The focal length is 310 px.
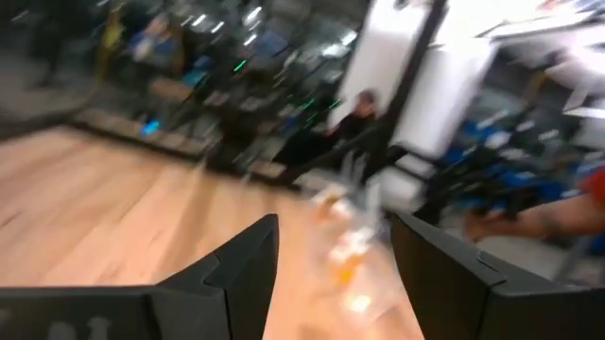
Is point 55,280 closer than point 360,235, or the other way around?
point 55,280

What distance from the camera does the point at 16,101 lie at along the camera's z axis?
3077 millimetres

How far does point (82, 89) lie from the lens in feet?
12.448

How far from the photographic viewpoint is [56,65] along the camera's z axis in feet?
11.974

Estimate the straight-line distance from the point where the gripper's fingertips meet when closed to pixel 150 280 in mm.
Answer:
320

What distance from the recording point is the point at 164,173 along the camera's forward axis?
63.4 centimetres

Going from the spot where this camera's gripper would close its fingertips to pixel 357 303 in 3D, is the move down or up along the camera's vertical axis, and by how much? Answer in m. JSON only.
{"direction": "down", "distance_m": 0.170}

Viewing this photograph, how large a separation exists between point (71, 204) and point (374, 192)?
0.625 metres

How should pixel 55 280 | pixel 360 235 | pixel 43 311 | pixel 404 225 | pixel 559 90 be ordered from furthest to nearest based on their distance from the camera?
pixel 559 90 > pixel 360 235 > pixel 55 280 > pixel 404 225 > pixel 43 311

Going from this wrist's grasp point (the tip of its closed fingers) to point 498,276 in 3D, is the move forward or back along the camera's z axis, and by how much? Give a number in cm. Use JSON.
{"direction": "back", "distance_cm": 4.8}

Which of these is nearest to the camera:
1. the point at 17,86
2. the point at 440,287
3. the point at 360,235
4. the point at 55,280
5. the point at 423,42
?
the point at 440,287

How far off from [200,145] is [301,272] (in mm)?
531

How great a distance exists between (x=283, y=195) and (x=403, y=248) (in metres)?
0.668

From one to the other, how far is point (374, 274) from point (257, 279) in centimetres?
50.7

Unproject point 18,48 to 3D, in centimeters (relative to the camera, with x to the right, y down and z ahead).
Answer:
(-330.9, -143.7, 350.3)

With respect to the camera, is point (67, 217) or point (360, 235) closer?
point (67, 217)

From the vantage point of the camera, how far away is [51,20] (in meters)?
3.466

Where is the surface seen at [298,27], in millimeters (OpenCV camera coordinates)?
(-91, -1818, 3813)

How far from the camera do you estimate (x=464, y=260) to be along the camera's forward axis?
6.9cm

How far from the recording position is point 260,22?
368.1 cm

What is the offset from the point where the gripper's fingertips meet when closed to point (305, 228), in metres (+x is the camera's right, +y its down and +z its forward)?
(-0.010, 0.091, 0.504)

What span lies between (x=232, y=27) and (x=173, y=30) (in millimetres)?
706

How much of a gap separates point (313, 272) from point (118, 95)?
169.91 inches

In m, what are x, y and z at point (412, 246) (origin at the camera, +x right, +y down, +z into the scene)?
(0.031, 0.021, 0.088)

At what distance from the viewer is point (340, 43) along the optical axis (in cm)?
397.7

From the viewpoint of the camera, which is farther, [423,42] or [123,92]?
[123,92]

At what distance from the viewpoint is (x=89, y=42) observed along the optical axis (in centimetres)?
363.2
